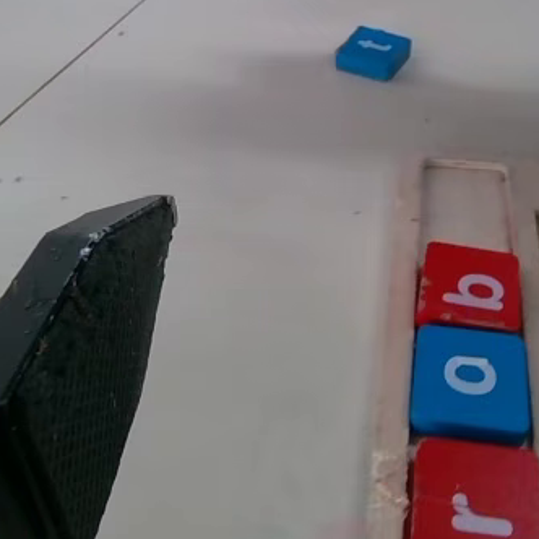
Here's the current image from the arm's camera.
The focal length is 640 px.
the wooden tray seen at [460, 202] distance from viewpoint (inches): 9.4
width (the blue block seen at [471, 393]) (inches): 1.2
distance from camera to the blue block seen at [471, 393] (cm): 17.0
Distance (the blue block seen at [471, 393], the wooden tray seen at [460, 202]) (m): 0.085
